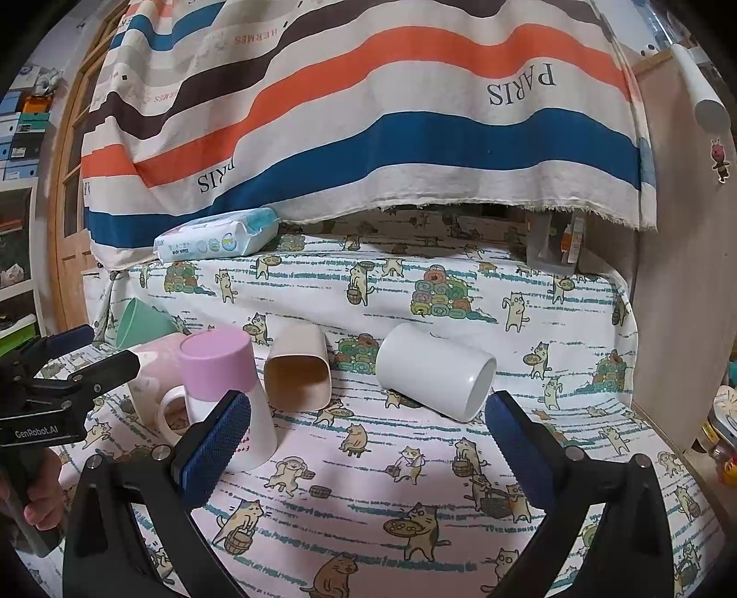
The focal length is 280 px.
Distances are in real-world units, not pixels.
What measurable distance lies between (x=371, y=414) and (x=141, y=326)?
36.2cm

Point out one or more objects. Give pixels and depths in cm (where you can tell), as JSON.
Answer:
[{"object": "white cup", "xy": [435, 370], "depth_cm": 26.4}, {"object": "beige square cup", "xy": [300, 373], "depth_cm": 33.3}, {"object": "clear plastic container", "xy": [553, 249]}, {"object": "wooden panel", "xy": [682, 276]}]

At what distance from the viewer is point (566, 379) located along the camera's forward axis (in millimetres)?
323

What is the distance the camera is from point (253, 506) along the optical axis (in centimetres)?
15.9

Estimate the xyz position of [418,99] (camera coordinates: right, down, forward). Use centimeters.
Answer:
(5.5, -23.6, 24.8)

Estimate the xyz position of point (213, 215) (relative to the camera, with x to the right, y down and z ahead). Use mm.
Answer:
(-297, -182, 458)

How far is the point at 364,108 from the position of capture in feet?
0.96

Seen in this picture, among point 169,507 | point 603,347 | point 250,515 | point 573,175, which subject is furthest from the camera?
point 603,347

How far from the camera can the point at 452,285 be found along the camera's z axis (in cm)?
32.6

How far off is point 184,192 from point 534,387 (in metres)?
0.67

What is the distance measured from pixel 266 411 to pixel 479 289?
26.7cm

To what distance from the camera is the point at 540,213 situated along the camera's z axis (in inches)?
11.44

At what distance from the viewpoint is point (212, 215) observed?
0.44 m

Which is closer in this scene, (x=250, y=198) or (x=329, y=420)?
(x=329, y=420)

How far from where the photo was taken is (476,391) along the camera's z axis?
0.25m

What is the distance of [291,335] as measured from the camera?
323mm

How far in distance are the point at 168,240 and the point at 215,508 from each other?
1.304 feet

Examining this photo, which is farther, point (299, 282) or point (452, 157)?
point (299, 282)
